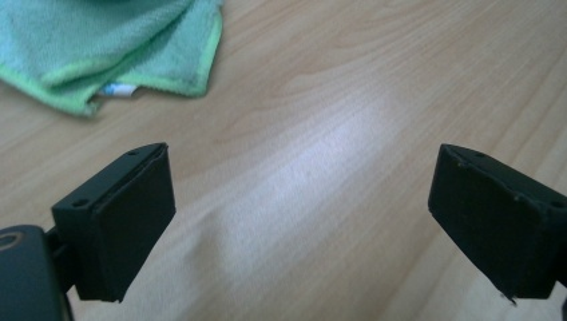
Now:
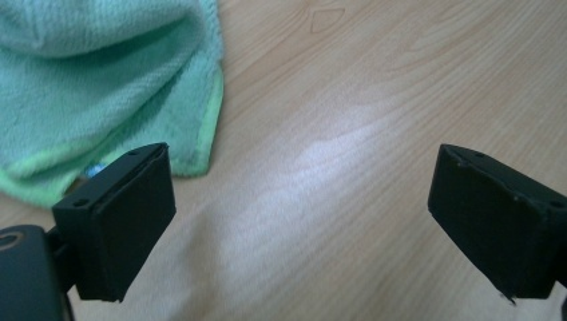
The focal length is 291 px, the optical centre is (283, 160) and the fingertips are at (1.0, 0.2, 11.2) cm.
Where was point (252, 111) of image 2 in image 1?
[246, 49]
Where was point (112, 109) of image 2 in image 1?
[128, 34]
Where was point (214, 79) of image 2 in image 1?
[214, 20]
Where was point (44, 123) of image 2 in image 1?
[72, 42]
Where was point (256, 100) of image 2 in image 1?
[249, 41]
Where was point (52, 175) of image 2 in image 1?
[77, 87]
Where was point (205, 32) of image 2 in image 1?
out of view
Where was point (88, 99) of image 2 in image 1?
[108, 25]
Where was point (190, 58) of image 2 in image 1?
[194, 0]
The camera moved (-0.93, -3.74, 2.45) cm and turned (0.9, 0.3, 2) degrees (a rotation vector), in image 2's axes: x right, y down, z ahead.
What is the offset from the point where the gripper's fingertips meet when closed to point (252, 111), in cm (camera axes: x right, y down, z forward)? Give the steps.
In image 1: (246, 49)
Lens distortion: small
Without the rotation = (246, 49) rotated by (-0.9, -0.3, -2) degrees = (241, 56)
Parallax in y = 56 − 111 = -55 px
Pixels from centre = 56 − 160 = -104 px
Depth = (focal length × move down − pixels from centre × move ahead) / parallax = (291 × (-3.74) − (-104) × 2.45) / (-55) = (-1088.34 − (-254.8)) / (-55) = -833.54 / (-55) = 15.2 cm
Right of the camera = (x − centre x) × depth / focal length = (252 − 283) × 15.2 / 291 = -1.6 cm
Down from the camera = (y − centre y) × depth / focal length = (111 − 160) × 15.2 / 291 = -2.6 cm
Offset = (right, down, depth) − fingertips = (-1.6, -2.6, 15.2) − (1.0, 0.2, 11.2) = (-2.6, -2.8, 4.0) cm
Between the fingers? no
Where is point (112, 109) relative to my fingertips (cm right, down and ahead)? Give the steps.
In image 1: (128, 34)
Lens distortion: small
Without the rotation = (128, 34) rotated by (-0.9, -0.3, -2) degrees = (123, 45)
Parallax in y = 45 − 109 = -64 px
Pixels from centre = 45 − 160 = -115 px
Depth = (focal length × move down − pixels from centre × move ahead) / parallax = (291 × (-3.74) − (-115) × 2.45) / (-64) = (-1088.34 − (-281.75)) / (-64) = -806.59 / (-64) = 12.6 cm
Right of the camera = (x − centre x) × depth / focal length = (112 − 283) × 12.6 / 291 = -7.4 cm
Down from the camera = (y − centre y) × depth / focal length = (109 − 160) × 12.6 / 291 = -2.2 cm
Offset = (right, down, depth) − fingertips = (-7.4, -2.2, 12.6) − (1.0, 0.2, 11.2) = (-8.4, -2.4, 1.4) cm
Between the fingers? no
